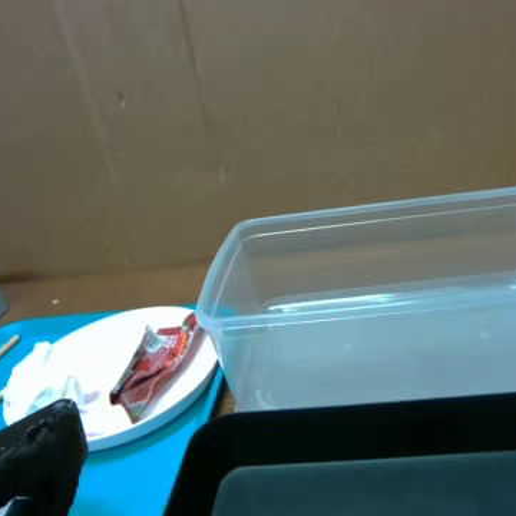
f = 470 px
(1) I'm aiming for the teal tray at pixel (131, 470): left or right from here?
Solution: Left
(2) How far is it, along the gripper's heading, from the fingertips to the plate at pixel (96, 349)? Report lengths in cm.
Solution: About 31.2 cm
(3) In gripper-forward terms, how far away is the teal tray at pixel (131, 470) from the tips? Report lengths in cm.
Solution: About 16.4 cm
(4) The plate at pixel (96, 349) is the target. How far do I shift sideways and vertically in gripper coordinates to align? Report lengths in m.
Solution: Left 0.211 m; down 0.207 m
